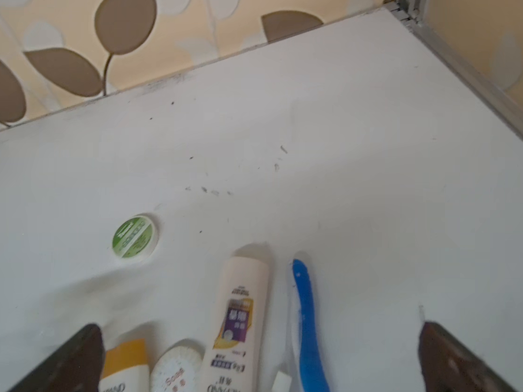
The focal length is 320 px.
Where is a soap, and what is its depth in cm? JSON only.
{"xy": [175, 379], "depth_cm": 25.0}
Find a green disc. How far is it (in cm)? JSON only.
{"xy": [135, 236], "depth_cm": 33.3}
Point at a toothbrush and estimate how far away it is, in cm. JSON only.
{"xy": [308, 341], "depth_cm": 24.7}
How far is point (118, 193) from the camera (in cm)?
37.6
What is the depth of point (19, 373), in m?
0.275
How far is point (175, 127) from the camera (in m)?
0.428
